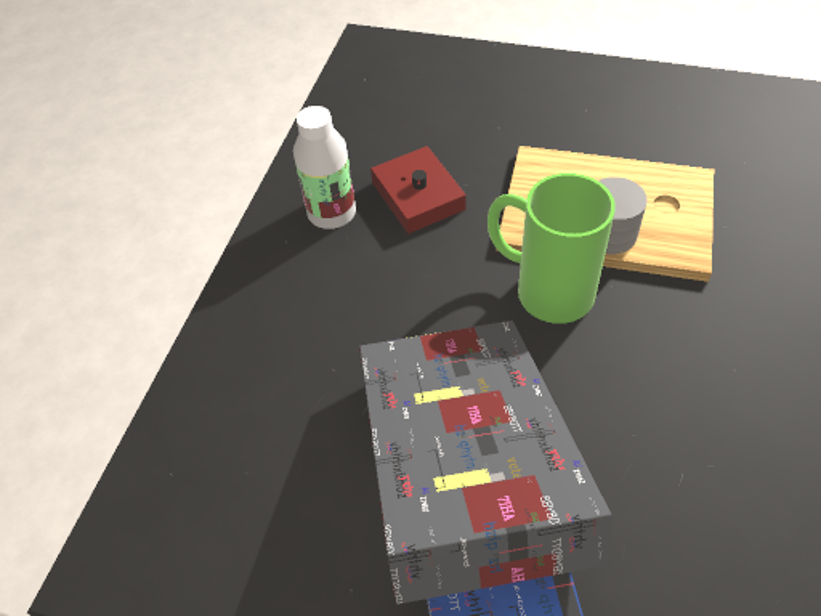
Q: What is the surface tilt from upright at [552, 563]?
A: 26°
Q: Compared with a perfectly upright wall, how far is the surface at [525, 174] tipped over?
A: 90°
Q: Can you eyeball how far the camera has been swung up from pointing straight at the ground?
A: 37°
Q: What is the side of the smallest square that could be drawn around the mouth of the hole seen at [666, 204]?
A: 2.4 centimetres
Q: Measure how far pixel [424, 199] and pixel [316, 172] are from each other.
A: 10.9 centimetres
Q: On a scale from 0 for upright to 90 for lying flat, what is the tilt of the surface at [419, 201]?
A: 90°
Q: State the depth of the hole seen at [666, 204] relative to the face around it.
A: 0.5 centimetres
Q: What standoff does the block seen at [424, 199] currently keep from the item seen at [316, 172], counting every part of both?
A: 2.7 centimetres
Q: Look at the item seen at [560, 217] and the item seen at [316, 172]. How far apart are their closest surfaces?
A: 14.1 centimetres
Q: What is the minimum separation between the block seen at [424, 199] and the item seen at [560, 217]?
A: 7.3 centimetres
